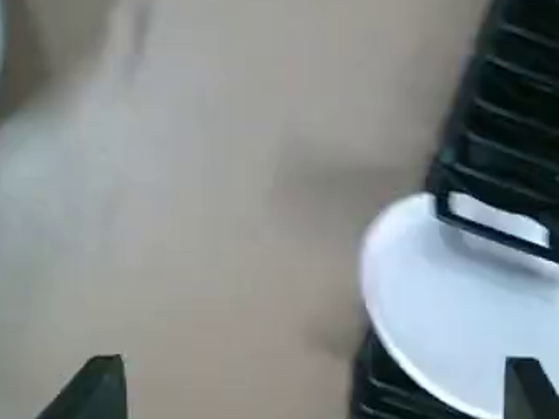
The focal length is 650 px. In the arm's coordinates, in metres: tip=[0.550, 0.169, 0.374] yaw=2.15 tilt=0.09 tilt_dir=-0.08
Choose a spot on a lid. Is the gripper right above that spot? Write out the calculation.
Lid: at (458, 301)
Where the gripper would land: (371, 120)
Gap right in the image ~ 0.063 m
Gap up in the image ~ -0.113 m
Image right, in the arm's axes = (cos(yaw), sin(yaw)) = (cos(2.15), sin(2.15)) = (-0.547, 0.837)
Image up, in the arm's axes = (-sin(yaw), cos(yaw)) = (-0.837, -0.547)
Move = gap right * image right + gap up * image up = 0.063 * (-0.547, 0.837) + (-0.113) * (-0.837, -0.547) = (0.060, 0.115) m
Goal = tip + move = (0.550, 0.169) + (0.060, 0.115) = (0.610, 0.284) m
Length of the move = sqrt(0.060**2 + 0.115**2) = 0.130 m
Lined up (within 0.02 m)? 0.130 >= 0.02, so no
